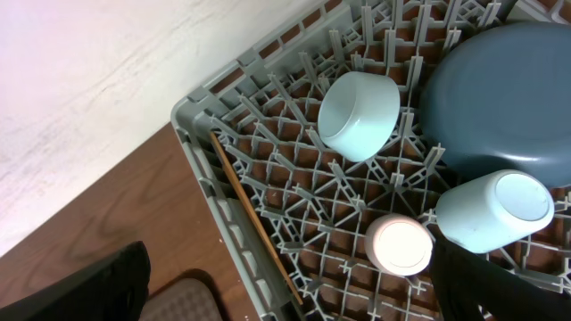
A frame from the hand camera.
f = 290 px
[request] How far is the grey rack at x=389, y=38 from where the fingertips are? Roughly is fine.
[reply] 0.38 m
